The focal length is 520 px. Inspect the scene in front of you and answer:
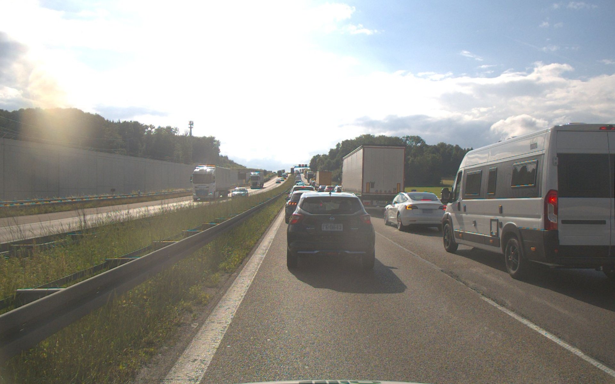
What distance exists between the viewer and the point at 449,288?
8205mm

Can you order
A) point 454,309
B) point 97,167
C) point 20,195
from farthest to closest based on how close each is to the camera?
point 97,167 > point 20,195 > point 454,309

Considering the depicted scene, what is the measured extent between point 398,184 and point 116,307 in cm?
2683

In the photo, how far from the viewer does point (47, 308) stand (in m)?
3.60

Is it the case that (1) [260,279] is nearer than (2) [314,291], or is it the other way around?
(2) [314,291]

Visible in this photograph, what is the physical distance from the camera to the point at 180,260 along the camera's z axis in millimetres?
7732

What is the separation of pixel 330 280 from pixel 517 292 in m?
2.96

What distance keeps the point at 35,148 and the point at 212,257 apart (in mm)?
45667

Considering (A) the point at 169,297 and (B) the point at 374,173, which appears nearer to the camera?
(A) the point at 169,297

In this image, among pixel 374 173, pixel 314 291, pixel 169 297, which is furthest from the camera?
pixel 374 173

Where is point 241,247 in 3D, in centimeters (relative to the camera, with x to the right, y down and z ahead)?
(-171, 134, 1241)

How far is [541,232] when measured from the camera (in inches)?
325

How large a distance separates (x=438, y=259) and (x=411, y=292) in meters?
3.95

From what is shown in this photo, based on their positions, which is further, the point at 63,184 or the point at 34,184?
the point at 63,184

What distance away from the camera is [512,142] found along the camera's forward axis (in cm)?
974

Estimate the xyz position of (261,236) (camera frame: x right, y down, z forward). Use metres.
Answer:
(-1.66, 1.48, 17.04)

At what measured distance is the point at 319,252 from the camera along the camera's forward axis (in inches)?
384

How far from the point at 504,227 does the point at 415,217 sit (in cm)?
930

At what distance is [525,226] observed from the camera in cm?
886

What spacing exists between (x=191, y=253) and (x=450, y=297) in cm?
421

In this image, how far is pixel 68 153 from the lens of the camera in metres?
55.5

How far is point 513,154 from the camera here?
9493 mm

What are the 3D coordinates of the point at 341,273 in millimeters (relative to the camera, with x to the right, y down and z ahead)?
(538, 1490, 9567)
